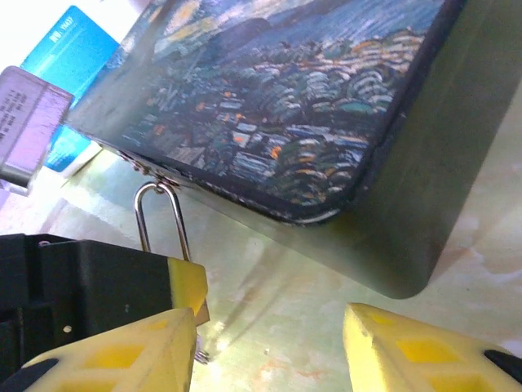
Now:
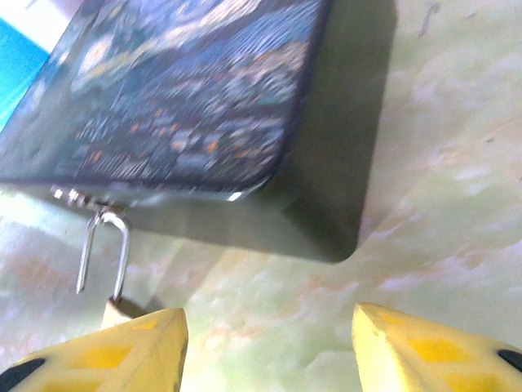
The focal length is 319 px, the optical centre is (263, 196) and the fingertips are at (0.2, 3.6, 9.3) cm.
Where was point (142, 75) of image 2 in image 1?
[221, 46]
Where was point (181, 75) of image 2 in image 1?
[261, 53]
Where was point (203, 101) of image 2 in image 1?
[277, 91]
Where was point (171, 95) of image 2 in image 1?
[245, 77]
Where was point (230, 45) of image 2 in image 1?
[323, 24]
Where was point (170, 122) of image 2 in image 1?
[236, 108]
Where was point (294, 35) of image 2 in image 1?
[408, 22]
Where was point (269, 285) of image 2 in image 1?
[340, 319]
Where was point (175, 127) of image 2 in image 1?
[241, 117]
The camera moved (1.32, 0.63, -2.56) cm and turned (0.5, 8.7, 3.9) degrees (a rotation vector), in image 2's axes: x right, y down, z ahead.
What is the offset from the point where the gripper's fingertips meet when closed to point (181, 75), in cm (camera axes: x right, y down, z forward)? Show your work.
In image 1: (261, 53)
Lens distortion: small
Corrected for the turn = (261, 53) rotated by (-0.5, -8.7, -3.9) degrees = (202, 56)
Parallax in x = 202 - 181 = 21 px
Pixels from centre = 202 - 263 = -61 px
Depth = (focal length · move right - pixels from centre · move ahead) / parallax = (319 · 1.32 - (-61) · (-2.56)) / 21 = (421.08 - 156.16) / 21 = 264.92 / 21 = 12.6 cm
Right of the camera = (x - centre x) · depth / focal length = (181 - 263) · 12.6 / 319 = -3.2 cm
Down from the camera = (y - centre y) · depth / focal length = (75 - 196) · 12.6 / 319 = -4.8 cm
Offset = (right, down, depth) - fingertips = (-3.2, -4.8, 12.6) - (0.2, 3.6, 9.3) = (-3.4, -8.4, 3.3) cm
Between the fingers? no
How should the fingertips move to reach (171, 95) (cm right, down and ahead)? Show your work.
In image 1: (245, 77)
Lens distortion: small
Corrected for the turn = (245, 77) rotated by (-0.5, -8.7, -3.9) degrees = (188, 81)
Parallax in x = 188 - 171 = 17 px
Pixels from centre = 188 - 263 = -75 px
Depth = (focal length · move right - pixels from centre · move ahead) / parallax = (319 · 1.32 - (-75) · (-2.56)) / 17 = (421.08 - 192) / 17 = 229.08 / 17 = 13.5 cm
Right of the camera = (x - centre x) · depth / focal length = (171 - 263) · 13.5 / 319 = -3.9 cm
Down from the camera = (y - centre y) · depth / focal length = (95 - 196) · 13.5 / 319 = -4.3 cm
Offset = (right, down, depth) - fingertips = (-3.9, -4.3, 13.5) - (0.2, 3.6, 9.3) = (-4.1, -7.9, 4.2) cm
Between the fingers? no
